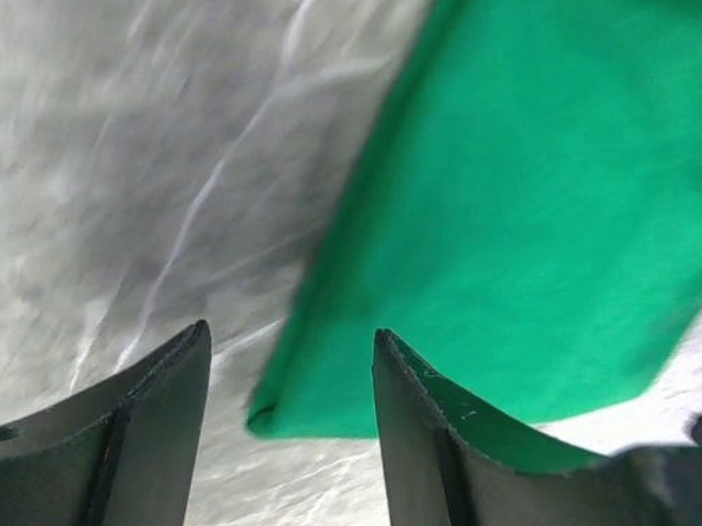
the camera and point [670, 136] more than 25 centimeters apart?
No
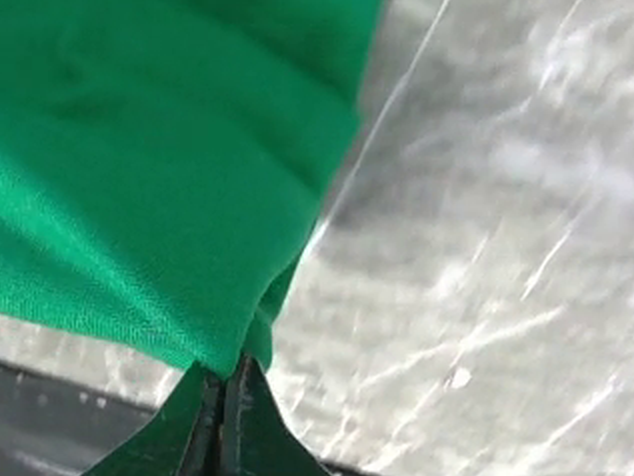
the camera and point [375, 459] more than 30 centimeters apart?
Yes
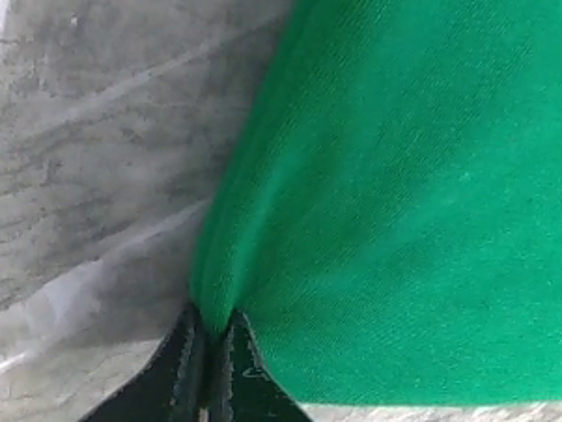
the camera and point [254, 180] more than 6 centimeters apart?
Yes
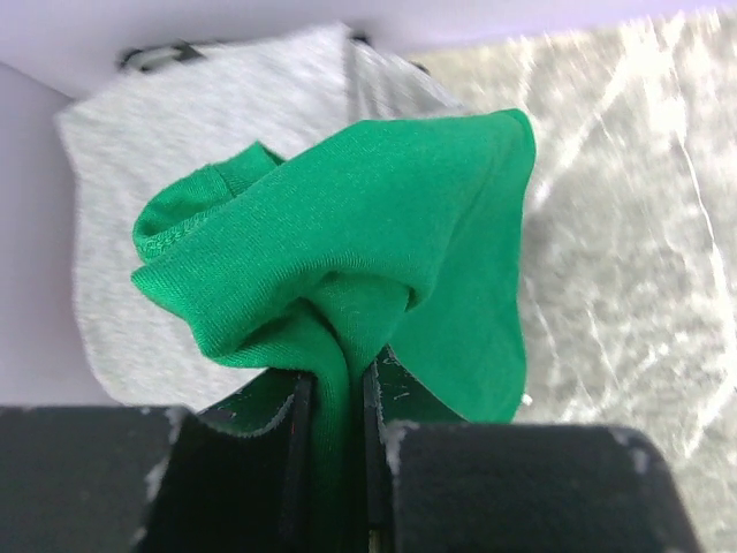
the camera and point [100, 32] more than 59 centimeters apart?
No
